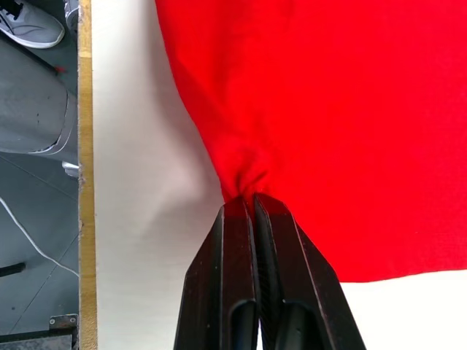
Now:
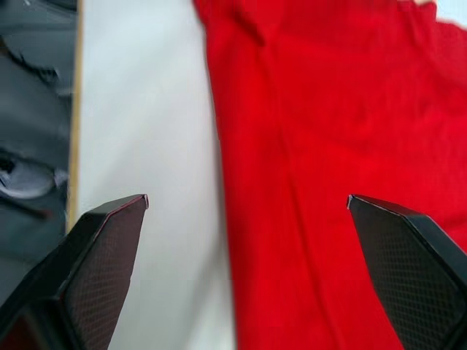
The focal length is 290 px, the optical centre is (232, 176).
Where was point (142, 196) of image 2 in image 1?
on the gripper
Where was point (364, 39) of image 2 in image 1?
out of view
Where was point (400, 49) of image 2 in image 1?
out of view
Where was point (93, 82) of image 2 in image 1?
out of view
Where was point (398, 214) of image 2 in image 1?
on the gripper
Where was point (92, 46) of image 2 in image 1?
out of view
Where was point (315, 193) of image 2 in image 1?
out of view
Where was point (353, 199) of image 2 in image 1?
on the gripper
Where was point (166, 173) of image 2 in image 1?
out of view
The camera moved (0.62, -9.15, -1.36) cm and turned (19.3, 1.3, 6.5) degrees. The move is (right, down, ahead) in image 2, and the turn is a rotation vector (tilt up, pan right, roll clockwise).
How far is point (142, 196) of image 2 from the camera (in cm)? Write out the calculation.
Match in image 1: it moves with the camera, so can't triangulate
Depth by eye ≈ 10.4 cm
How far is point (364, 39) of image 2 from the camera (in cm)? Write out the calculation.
Match in image 1: out of view, so can't triangulate
Depth by eye ≈ 29.1 cm
